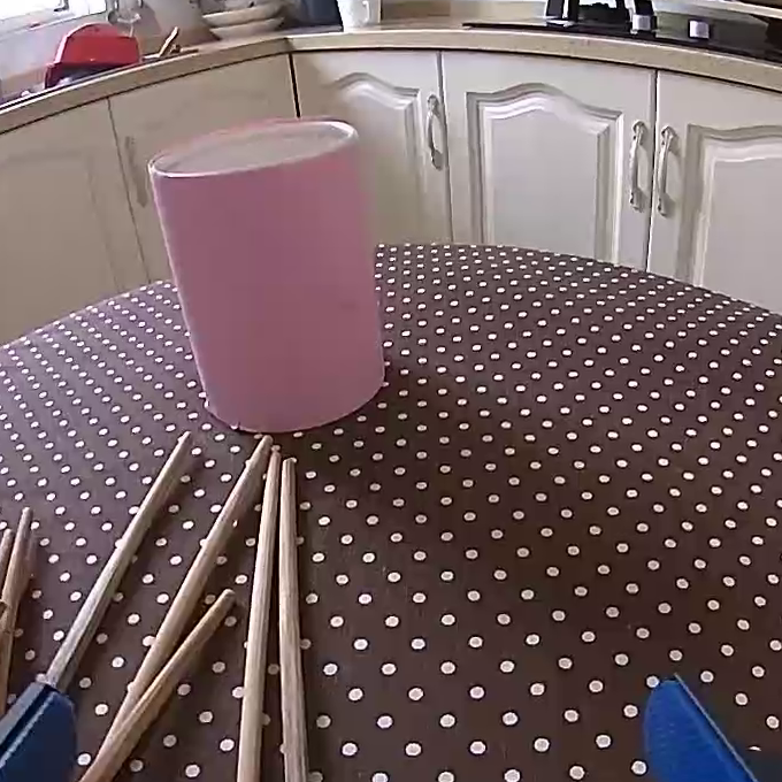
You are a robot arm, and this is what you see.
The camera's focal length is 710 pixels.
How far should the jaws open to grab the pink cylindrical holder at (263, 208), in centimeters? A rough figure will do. Roughly 8 centimeters.
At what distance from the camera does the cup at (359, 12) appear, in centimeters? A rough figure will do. Roughly 130 centimeters.
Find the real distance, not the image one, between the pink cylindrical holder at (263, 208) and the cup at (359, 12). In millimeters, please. Roughly 1421 millimeters.
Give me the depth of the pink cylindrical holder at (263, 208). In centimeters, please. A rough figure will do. Roughly 23 centimeters.
